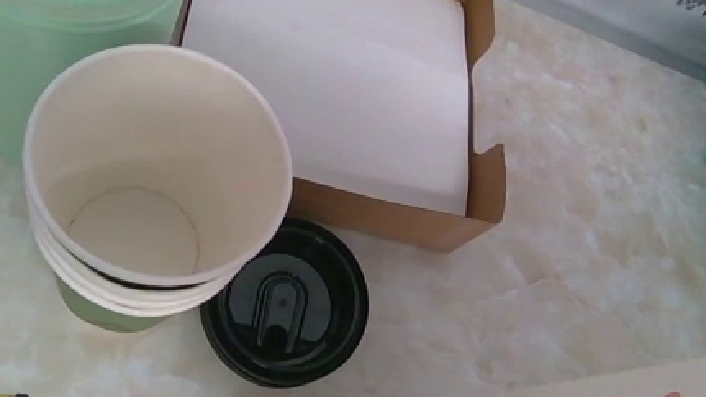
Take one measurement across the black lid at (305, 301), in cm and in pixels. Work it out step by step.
Real span ≈ 8.9 cm
Edge pixels: (237, 373), (351, 254)
Span in the image = sqrt((351 - 237)^2 + (373 - 254)^2) = 165 px
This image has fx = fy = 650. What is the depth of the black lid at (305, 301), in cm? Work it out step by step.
Distance from the camera = focal length * real span / span in the image = 650 * 8.9 / 165 = 35.1 cm
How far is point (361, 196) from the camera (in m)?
0.363
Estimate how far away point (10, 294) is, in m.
0.324
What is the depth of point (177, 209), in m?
0.319
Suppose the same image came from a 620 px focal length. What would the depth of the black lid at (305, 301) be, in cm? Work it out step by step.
Distance from the camera = focal length * real span / span in the image = 620 * 8.9 / 165 = 33.4 cm
